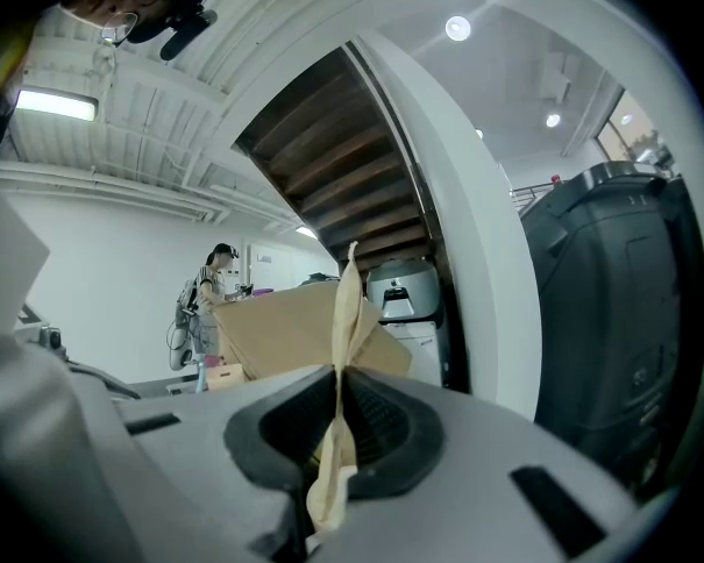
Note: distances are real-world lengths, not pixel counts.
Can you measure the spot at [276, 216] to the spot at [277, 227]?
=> The segment joining the spot at [276, 216] and the spot at [277, 227] has a length of 0.44 meters.
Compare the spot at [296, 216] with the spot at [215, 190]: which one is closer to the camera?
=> Between the spot at [215, 190] and the spot at [296, 216], the nearer to the camera turns out to be the spot at [215, 190].
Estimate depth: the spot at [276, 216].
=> From the look of it, the spot at [276, 216] is 2.45 meters from the camera.
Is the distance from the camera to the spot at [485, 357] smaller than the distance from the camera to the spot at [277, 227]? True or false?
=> True.
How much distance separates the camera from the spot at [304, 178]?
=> From where the picture was taken, the spot at [304, 178] is about 1.54 meters away.
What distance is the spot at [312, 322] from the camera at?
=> The distance from the camera to the spot at [312, 322] is 0.42 meters.
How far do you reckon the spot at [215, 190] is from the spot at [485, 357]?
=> The estimated distance from the spot at [485, 357] to the spot at [215, 190] is 2.63 meters.
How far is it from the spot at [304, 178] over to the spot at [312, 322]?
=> distance from the spot at [304, 178] to the spot at [312, 322] is roughly 1.62 meters
